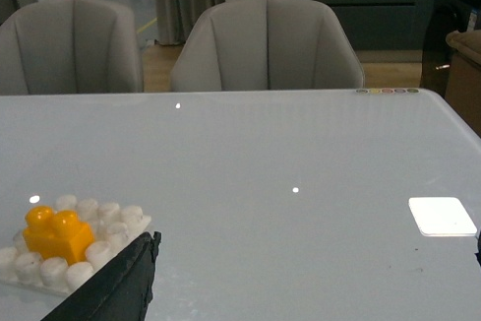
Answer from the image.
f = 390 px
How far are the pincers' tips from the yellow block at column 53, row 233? About 15.4 inches from the yellow block at column 53, row 233.
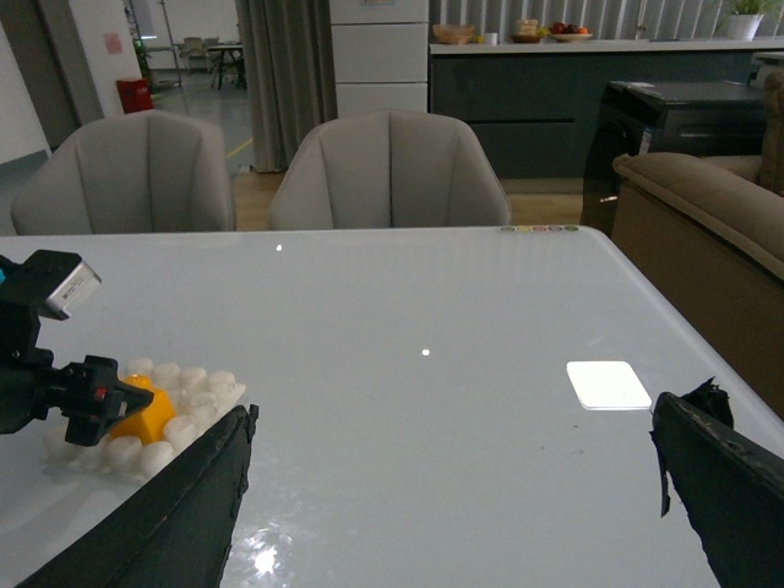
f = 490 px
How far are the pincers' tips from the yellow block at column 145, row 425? About 14.8 inches from the yellow block at column 145, row 425.
